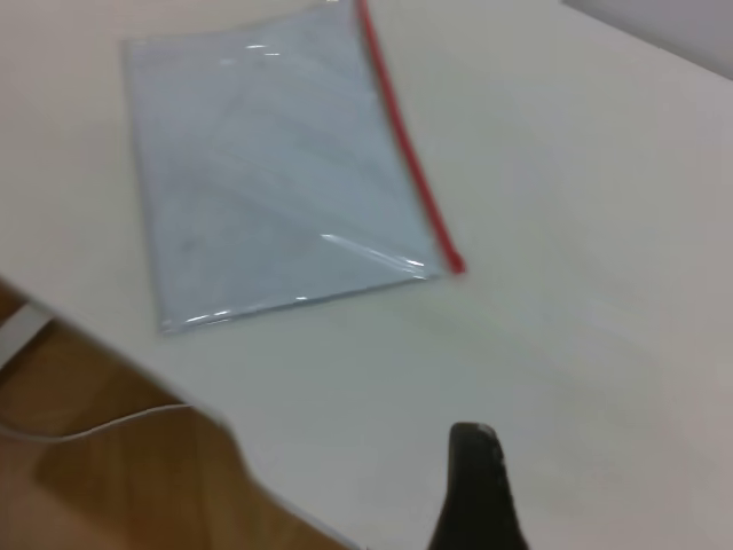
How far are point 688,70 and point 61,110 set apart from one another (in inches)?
23.71

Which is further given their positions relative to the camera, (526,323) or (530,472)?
(526,323)

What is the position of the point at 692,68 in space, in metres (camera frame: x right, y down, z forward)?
(0.336, -0.215, 0.711)

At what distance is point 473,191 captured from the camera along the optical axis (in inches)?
23.63

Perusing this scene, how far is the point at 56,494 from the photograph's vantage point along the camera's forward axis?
1308 millimetres

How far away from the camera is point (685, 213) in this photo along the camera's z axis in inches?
23.98

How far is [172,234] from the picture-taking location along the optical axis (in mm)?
550

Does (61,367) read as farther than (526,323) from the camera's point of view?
Yes

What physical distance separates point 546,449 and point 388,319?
145 mm

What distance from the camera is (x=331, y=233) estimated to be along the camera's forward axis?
56.3cm

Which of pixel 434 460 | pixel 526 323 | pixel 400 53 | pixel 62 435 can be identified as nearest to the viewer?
pixel 434 460

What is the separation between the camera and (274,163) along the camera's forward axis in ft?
1.953

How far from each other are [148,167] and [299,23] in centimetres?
22.5

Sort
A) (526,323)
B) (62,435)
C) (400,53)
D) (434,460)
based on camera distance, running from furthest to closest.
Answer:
(62,435) > (400,53) > (526,323) > (434,460)

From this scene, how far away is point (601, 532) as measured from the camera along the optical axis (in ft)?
1.510

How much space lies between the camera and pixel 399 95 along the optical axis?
65.2 cm

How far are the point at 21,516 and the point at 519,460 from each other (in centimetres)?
112.6

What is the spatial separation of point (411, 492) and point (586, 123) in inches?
15.37

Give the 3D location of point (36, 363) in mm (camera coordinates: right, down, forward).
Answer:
(-661, 169, 1435)

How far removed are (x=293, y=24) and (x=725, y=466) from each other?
1.760 feet

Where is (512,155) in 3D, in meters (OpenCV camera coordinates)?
(0.136, -0.113, 0.627)

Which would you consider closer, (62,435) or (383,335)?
(383,335)

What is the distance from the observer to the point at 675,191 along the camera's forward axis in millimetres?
622
